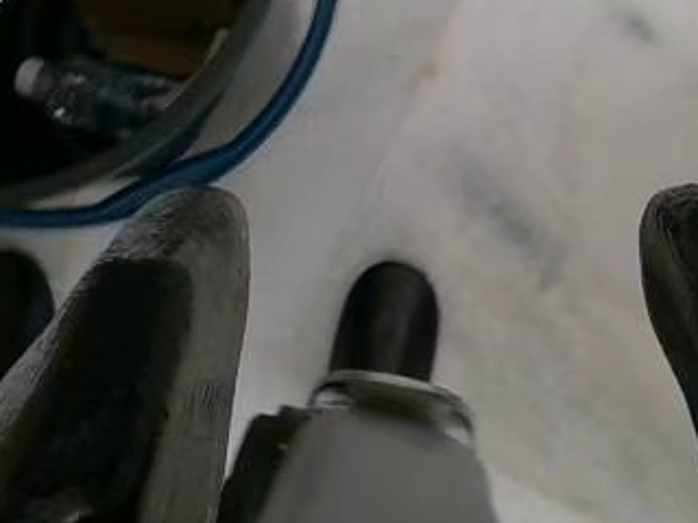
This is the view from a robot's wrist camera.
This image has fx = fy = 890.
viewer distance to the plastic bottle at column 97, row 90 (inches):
22
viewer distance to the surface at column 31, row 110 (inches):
23
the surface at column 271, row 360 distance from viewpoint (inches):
26
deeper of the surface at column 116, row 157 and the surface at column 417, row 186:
surface at column 417, row 186
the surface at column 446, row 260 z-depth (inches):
26
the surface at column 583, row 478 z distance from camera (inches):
26
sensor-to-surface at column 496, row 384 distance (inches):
26
